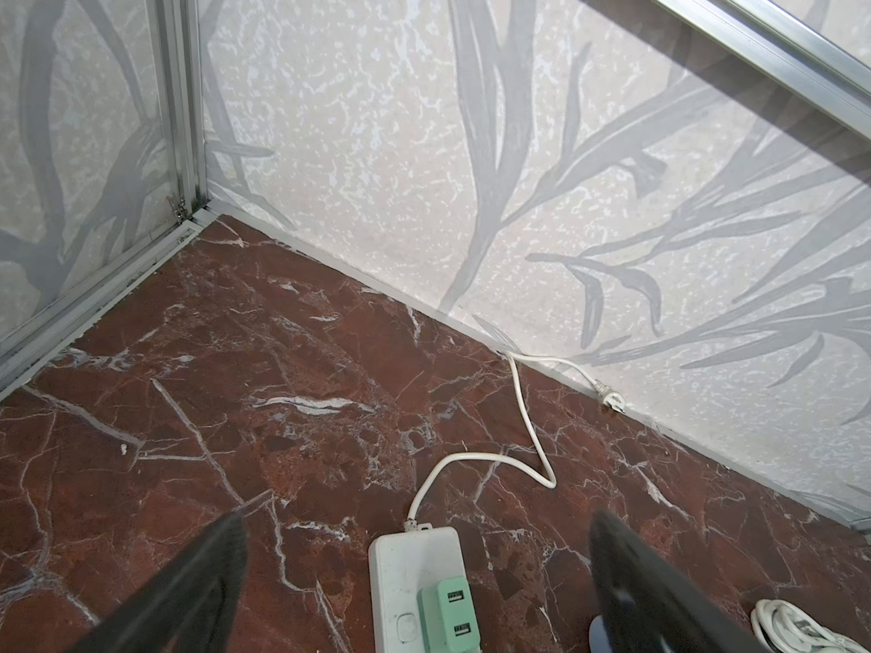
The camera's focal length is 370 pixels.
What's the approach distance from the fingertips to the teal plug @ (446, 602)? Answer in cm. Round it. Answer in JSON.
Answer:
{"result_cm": 9}
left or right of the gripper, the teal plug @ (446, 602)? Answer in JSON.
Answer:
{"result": "right"}
